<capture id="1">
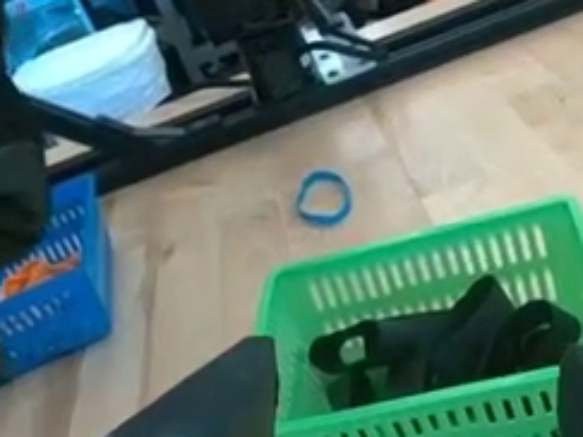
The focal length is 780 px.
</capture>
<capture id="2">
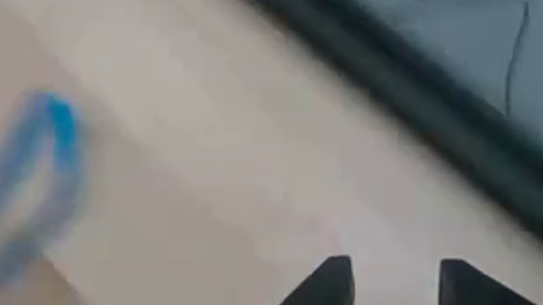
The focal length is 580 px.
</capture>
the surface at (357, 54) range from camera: 0.192 m.
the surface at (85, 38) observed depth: 0.227 m.
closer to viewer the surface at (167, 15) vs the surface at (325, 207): The surface at (325, 207).
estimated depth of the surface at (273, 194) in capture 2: 0.192 m.
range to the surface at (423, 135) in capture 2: 0.191 m.
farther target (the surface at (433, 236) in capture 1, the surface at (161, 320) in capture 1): The surface at (161, 320) in capture 1.
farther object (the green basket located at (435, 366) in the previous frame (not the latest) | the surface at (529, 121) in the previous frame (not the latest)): The surface at (529, 121) in the previous frame (not the latest).
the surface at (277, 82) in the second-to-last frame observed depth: 0.700 m.
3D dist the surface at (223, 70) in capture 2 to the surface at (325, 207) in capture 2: 0.063 m.
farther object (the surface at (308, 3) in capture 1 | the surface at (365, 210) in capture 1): The surface at (308, 3) in capture 1.
